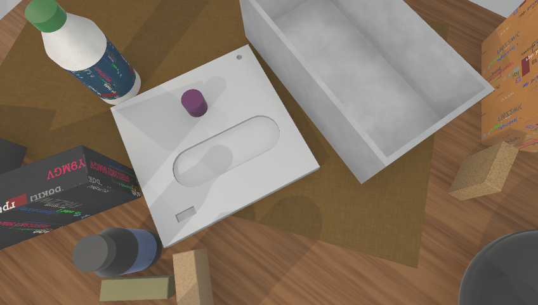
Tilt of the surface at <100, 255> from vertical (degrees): 90°
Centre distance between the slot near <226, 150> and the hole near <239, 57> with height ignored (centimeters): 13 cm
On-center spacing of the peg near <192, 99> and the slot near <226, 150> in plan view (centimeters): 7 cm
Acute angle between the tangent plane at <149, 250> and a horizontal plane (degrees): 90°
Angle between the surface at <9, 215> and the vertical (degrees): 0°
